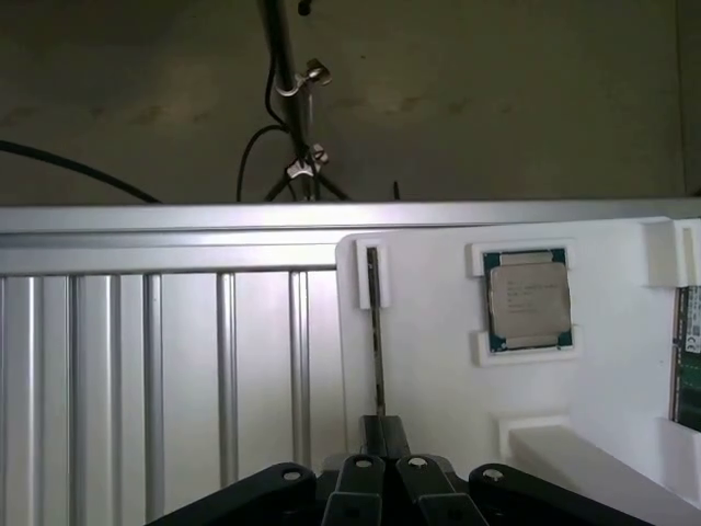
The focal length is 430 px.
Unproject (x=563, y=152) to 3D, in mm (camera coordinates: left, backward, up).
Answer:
(-573, -1147, 309)

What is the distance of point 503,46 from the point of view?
1.16 m

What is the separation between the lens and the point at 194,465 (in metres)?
0.23

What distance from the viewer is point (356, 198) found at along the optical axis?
1.10 meters

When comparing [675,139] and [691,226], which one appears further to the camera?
[675,139]

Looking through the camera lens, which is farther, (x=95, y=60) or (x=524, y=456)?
(x=95, y=60)

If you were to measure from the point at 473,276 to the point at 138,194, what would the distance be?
35.2cm

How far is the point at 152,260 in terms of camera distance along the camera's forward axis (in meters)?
0.23

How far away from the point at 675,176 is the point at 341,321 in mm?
1321

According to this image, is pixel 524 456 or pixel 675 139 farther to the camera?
pixel 675 139

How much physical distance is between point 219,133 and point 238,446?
1.00 m

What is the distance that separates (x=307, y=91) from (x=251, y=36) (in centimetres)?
82.4

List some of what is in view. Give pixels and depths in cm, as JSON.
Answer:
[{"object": "green board", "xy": [688, 355], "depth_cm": 23.0}, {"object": "processor chip", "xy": [528, 301], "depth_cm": 22.2}, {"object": "ram", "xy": [376, 330], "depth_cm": 22.4}, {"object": "ribbed aluminium table", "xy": [165, 374], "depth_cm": 22.9}]

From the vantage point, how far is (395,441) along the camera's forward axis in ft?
0.42

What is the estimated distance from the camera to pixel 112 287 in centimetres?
22.9

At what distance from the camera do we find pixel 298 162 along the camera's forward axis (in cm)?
69.2

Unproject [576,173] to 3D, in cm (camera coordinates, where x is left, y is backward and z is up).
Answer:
(-60.8, -114.5, 25.3)

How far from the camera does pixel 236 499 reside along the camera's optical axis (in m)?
0.09
